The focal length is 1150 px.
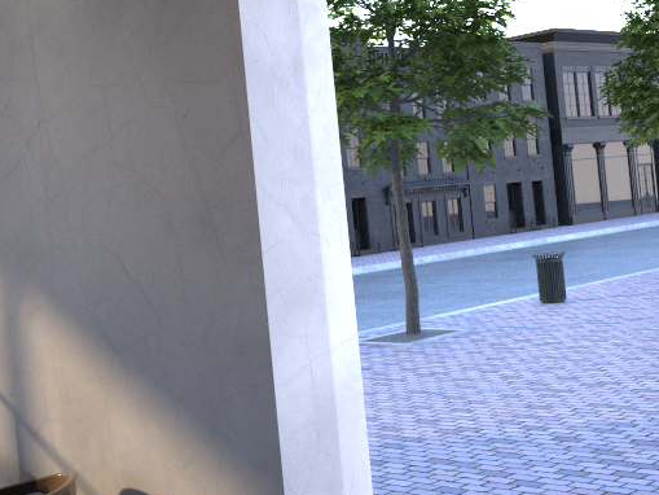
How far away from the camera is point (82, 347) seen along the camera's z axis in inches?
223

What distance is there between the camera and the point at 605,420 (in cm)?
925

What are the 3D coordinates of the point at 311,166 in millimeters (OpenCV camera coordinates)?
(-77, -343, 4839)

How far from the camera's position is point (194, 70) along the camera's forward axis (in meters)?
4.83

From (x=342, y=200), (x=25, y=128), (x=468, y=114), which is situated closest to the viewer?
(x=342, y=200)

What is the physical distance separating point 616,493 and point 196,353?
132 inches

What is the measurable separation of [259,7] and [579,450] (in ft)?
16.0

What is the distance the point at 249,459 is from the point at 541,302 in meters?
14.0

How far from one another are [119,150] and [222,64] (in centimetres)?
85

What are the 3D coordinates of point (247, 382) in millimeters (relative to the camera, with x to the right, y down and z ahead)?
(-336, 555, 4768)

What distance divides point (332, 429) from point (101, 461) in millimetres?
1380

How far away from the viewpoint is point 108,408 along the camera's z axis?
219 inches

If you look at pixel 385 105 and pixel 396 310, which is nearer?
pixel 396 310

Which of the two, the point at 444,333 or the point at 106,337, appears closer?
the point at 106,337

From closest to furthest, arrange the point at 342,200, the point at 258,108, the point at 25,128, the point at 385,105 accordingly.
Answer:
the point at 258,108
the point at 342,200
the point at 25,128
the point at 385,105

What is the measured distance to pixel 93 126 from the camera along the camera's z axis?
17.8ft

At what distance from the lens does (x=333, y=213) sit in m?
4.92

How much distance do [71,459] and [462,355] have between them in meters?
8.18

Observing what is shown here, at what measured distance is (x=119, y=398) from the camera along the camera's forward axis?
5468mm

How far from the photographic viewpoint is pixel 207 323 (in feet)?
16.2

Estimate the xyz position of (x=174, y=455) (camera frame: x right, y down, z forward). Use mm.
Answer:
(-694, 925, 5193)

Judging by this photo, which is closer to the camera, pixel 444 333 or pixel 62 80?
pixel 62 80

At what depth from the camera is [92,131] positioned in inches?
214
